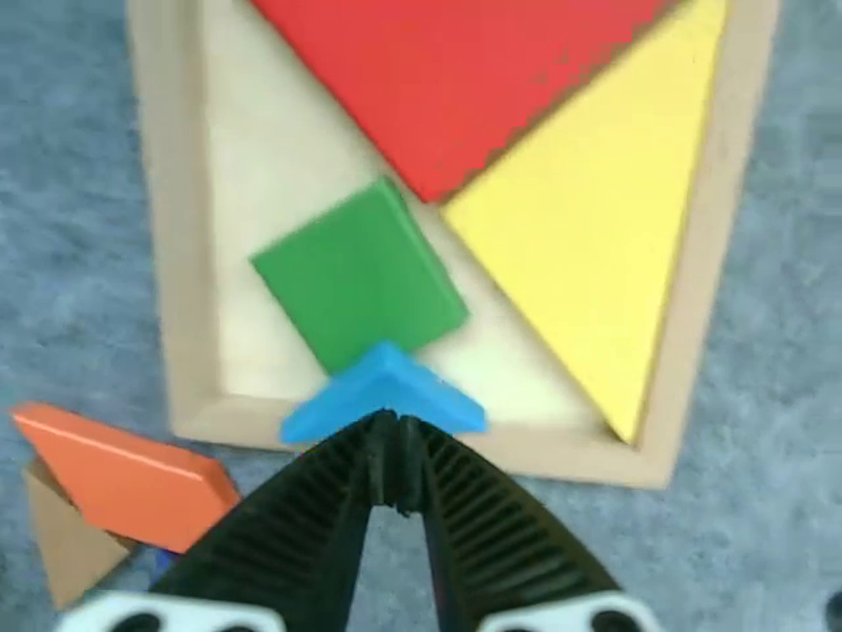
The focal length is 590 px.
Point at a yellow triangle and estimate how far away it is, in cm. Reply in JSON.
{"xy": [571, 220], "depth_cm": 12.0}
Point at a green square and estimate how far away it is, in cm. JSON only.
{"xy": [358, 279], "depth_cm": 12.6}
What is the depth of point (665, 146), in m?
0.115
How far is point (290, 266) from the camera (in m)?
0.126
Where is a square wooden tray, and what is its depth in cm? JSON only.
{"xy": [220, 374], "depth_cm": 14.3}
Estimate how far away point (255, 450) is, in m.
0.154
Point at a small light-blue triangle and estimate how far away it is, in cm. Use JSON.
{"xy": [387, 381], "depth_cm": 12.8}
